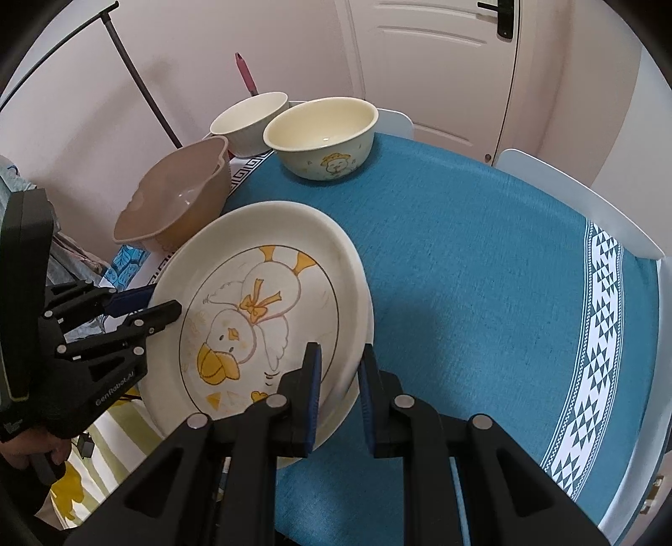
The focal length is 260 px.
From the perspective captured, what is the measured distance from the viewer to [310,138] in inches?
10.54

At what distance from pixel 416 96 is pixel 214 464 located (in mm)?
1403

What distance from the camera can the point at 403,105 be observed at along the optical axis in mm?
1051

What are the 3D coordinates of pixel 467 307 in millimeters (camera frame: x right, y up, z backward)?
(95, -15, -167)

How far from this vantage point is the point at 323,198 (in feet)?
0.77

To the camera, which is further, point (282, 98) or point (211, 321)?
point (282, 98)

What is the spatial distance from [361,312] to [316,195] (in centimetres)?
16.1

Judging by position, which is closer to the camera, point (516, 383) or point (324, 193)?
point (516, 383)

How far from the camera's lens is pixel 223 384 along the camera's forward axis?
0.15 meters

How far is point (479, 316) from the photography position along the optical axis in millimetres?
162

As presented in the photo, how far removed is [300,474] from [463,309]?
164 mm

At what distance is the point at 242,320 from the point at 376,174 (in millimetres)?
179

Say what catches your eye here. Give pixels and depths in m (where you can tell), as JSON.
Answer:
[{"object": "tan handled bowl", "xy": [177, 201], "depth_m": 0.292}, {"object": "blue cloth", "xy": [483, 273], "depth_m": 0.173}, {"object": "plain white bowl", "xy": [250, 119]}, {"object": "yellow duck drawing", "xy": [256, 311], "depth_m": 0.160}]

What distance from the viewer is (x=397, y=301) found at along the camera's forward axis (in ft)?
0.59

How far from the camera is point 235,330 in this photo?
6.33 inches

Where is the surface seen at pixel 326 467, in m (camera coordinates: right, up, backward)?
(-0.006, -0.123, -0.142)

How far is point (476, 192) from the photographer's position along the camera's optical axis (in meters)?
0.20
